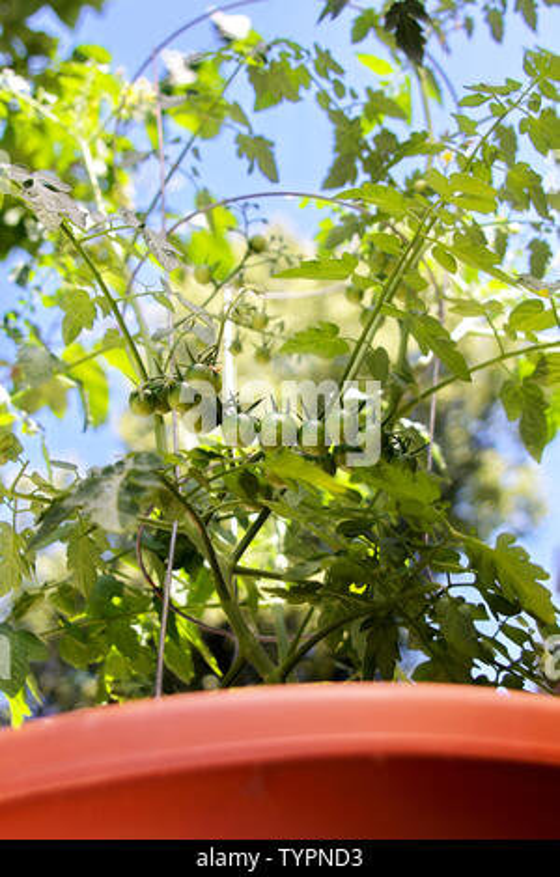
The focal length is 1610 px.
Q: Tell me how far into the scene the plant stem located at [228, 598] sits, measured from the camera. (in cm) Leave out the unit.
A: 97.3
